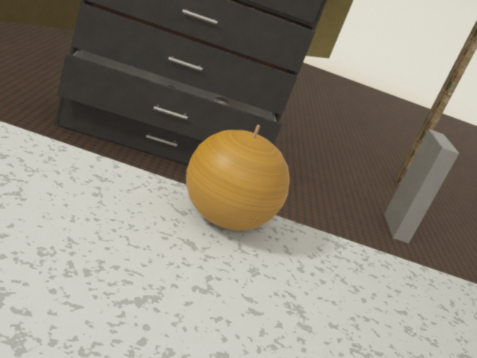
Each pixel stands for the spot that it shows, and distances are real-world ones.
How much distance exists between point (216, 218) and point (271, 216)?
0.043m

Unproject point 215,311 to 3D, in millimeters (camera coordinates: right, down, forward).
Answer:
(-14, 81, 338)

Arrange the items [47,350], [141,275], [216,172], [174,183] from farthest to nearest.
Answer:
[174,183] > [216,172] > [141,275] > [47,350]

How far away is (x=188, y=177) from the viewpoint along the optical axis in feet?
1.358

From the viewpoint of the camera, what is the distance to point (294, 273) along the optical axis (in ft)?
1.339

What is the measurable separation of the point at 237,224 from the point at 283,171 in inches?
2.07

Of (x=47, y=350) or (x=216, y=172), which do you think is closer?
(x=47, y=350)

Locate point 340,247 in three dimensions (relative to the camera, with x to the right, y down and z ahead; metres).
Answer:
(0.087, 0.059, 0.469)

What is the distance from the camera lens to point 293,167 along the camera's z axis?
2.441m

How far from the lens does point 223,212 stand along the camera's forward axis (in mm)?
398

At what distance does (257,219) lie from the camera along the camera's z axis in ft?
1.331

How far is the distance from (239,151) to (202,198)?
44mm

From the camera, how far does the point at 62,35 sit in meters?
3.017

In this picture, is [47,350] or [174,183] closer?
[47,350]

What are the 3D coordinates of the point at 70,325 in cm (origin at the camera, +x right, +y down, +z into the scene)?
(-8.8, 7.7, 28.8)

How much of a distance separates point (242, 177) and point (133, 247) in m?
0.090

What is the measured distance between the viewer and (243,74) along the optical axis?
1.848m

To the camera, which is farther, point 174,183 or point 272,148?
point 174,183

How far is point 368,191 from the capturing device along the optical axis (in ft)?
8.190

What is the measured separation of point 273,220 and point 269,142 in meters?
0.081

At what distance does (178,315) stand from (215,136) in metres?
0.145

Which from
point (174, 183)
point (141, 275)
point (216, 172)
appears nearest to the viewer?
point (141, 275)

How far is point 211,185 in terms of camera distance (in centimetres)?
39.4
